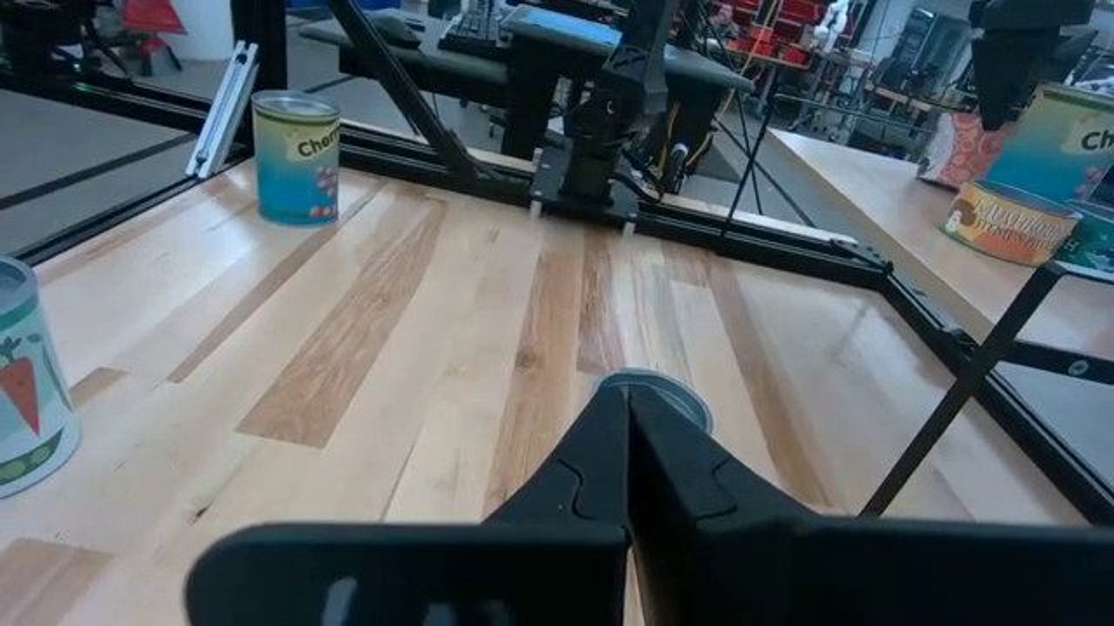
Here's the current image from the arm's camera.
Say the depth of the small can at (296, 119). Report lengths in cm.

44.4 cm

Determine the length of the small can at (296, 119). Report lengths in cm.

10.9 cm

